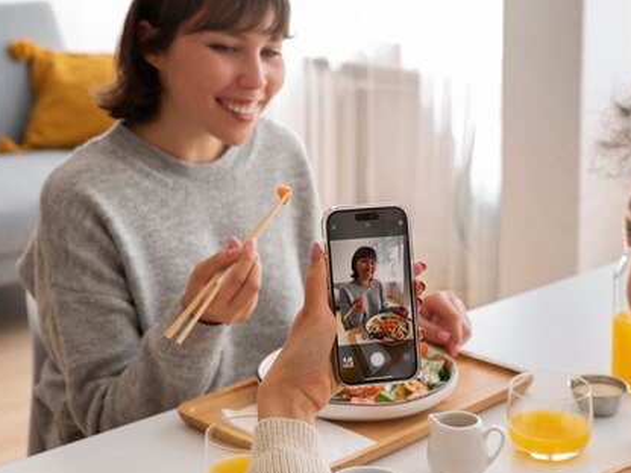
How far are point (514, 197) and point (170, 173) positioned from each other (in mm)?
1742

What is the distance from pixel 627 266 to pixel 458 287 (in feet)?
7.55

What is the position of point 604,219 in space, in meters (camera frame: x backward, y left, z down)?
(-3.31, -0.85, -0.05)

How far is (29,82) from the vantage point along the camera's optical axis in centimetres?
449

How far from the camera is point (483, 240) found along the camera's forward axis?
3.76 m

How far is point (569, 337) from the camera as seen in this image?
1776mm

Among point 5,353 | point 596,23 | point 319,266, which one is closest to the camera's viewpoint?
point 319,266

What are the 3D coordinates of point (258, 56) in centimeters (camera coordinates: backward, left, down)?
(-185, 9, -29)

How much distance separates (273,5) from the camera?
1.80m

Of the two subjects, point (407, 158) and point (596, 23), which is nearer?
point (596, 23)

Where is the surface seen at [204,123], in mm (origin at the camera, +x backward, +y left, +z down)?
(-1867, 182, -184)

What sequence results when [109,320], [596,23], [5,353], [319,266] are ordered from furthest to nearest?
[5,353]
[596,23]
[109,320]
[319,266]

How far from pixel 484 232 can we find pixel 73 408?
225cm

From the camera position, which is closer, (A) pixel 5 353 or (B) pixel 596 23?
(B) pixel 596 23

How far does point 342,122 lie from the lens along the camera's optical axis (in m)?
4.36

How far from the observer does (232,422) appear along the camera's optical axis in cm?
134

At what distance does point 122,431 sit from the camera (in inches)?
58.1

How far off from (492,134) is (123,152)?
6.61 ft

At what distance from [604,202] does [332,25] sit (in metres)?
1.42

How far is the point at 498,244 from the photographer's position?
374cm

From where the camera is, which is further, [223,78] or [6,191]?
[6,191]

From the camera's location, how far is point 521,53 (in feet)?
10.7

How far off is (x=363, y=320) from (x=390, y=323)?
38 mm
